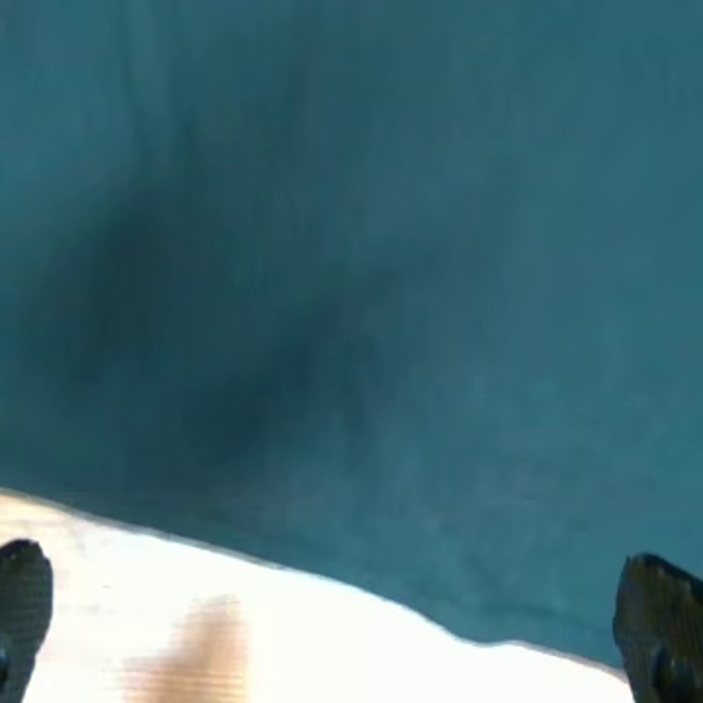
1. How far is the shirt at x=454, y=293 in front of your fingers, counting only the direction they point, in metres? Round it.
0.19 metres
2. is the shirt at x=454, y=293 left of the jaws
no
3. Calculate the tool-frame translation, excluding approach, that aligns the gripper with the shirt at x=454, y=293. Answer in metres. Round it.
0.05 metres to the right and 0.03 metres down
